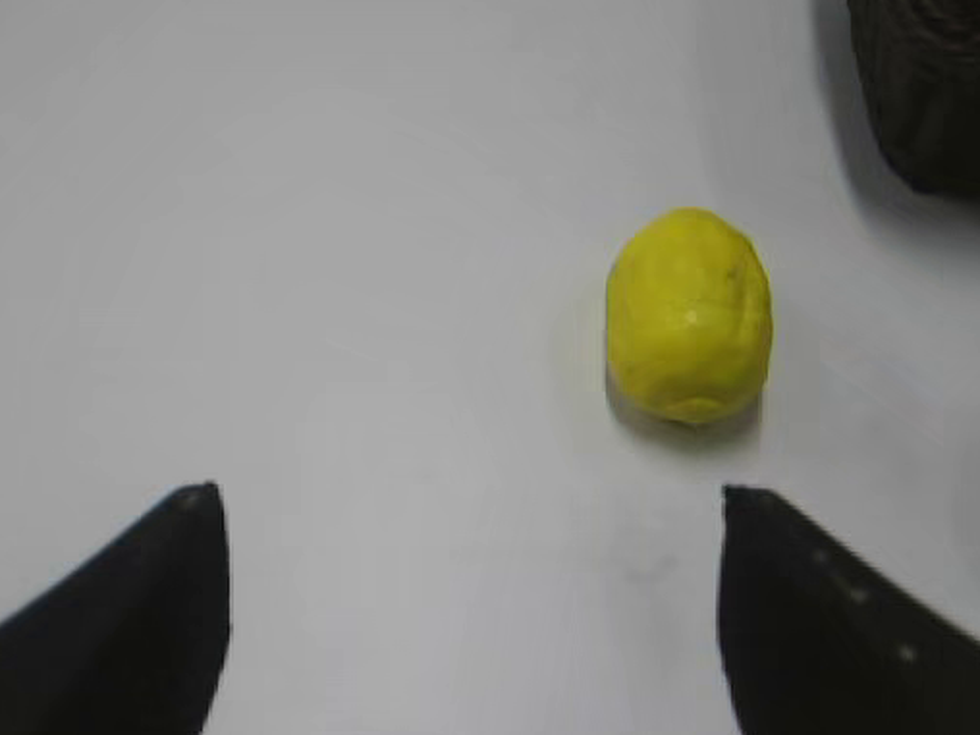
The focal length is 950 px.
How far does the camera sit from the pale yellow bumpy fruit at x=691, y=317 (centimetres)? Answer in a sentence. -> Along the camera's viewing axis, the pale yellow bumpy fruit at x=691, y=317 is 30.6 centimeters out.
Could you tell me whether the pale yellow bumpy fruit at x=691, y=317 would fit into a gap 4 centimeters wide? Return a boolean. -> False
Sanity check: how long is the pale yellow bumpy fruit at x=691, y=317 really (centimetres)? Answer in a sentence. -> The estimate for the length of the pale yellow bumpy fruit at x=691, y=317 is 7.6 centimeters.
